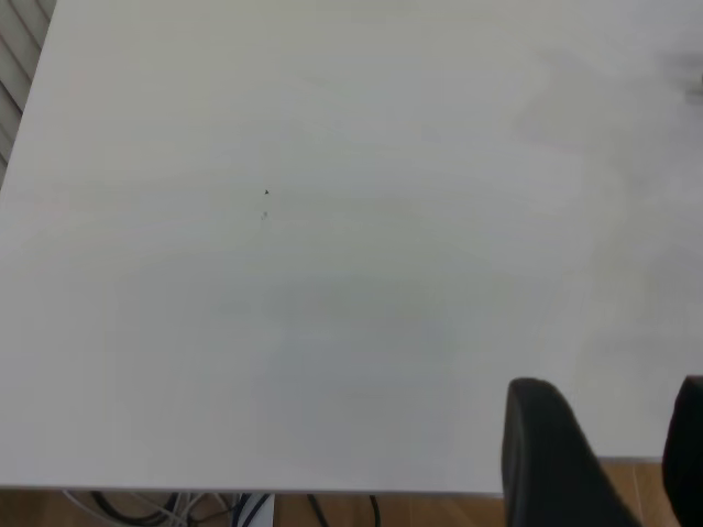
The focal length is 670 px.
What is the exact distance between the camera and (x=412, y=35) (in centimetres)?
63.5

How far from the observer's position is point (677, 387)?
18.58 inches

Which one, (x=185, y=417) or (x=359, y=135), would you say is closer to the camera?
(x=185, y=417)

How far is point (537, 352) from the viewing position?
487 mm

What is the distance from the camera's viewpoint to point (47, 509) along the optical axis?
1.125 meters

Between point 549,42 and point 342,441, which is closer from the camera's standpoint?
point 342,441

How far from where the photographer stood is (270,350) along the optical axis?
1.621 ft

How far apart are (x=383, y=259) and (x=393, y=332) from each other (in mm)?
63

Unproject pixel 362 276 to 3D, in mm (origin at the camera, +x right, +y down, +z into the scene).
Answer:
(9, 10, 520)

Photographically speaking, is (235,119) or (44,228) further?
(235,119)

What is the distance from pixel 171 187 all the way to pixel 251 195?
0.067 meters

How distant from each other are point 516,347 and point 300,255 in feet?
0.584

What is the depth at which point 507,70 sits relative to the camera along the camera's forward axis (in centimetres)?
61.2

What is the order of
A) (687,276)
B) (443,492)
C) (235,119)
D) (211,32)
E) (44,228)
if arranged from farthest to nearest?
1. (211,32)
2. (235,119)
3. (44,228)
4. (687,276)
5. (443,492)

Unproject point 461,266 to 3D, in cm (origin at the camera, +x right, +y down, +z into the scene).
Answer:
(8.5, 0.3, 52.2)

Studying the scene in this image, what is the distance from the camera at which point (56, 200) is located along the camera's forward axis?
1.835ft

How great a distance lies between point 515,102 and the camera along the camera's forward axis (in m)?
0.595

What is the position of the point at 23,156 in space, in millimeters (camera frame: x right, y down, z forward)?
(-278, -91, 581)

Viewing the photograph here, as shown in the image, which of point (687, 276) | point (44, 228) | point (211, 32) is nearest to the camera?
point (687, 276)

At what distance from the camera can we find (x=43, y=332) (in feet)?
1.658

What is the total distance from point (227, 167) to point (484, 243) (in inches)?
8.79

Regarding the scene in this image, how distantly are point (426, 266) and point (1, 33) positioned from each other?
519mm

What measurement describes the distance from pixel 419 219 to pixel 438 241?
0.025 meters
